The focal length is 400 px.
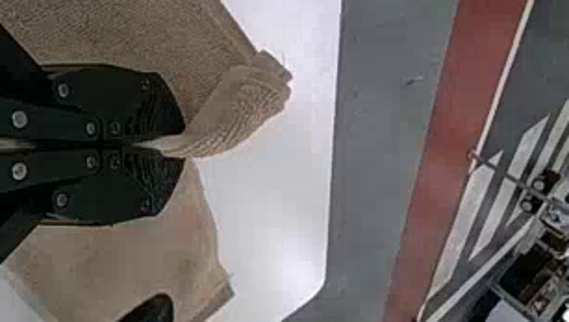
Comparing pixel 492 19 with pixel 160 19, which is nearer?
pixel 160 19

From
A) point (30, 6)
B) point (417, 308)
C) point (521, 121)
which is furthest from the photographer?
point (417, 308)

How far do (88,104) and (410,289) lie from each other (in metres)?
4.620

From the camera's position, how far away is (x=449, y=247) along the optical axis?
4.346 m

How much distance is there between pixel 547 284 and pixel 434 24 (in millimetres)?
8323

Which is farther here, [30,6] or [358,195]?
[358,195]

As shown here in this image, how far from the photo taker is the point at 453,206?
12.195 ft

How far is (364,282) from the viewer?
327.6 cm

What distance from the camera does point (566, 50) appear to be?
135.93 inches

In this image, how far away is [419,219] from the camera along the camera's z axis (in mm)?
3329

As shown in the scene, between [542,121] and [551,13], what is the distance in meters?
1.691

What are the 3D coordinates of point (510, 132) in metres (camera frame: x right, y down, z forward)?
(2.171, -0.274, 3.663)

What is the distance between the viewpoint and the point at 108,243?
0.404 m

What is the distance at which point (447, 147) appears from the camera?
113.75 inches

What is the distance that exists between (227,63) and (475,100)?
280.4 cm

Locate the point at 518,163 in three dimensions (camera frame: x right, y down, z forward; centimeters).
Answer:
(268.6, 3.5, 439.3)

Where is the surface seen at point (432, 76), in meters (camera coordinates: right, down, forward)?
(0.848, -0.482, 2.211)

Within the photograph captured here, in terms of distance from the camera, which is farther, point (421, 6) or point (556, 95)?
point (556, 95)

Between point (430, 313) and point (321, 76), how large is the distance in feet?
19.231

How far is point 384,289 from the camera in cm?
372.2

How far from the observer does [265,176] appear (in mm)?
503

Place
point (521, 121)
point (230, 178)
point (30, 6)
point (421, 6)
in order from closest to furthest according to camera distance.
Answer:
point (30, 6)
point (230, 178)
point (421, 6)
point (521, 121)

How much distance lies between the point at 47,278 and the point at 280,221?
0.285m
